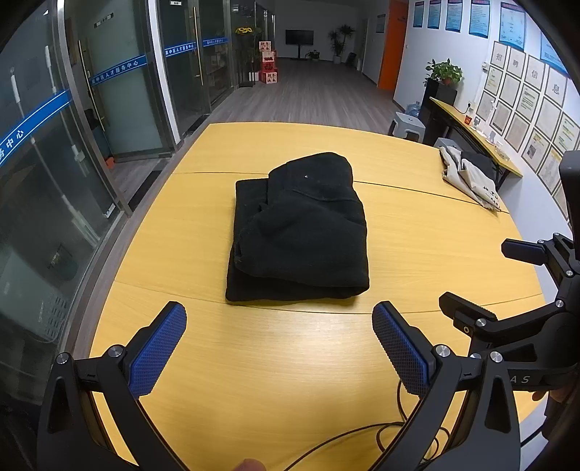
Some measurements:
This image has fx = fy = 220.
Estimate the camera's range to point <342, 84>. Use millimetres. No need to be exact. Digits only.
4550
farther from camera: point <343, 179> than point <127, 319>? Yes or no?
Yes
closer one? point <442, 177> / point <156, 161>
point <442, 177>
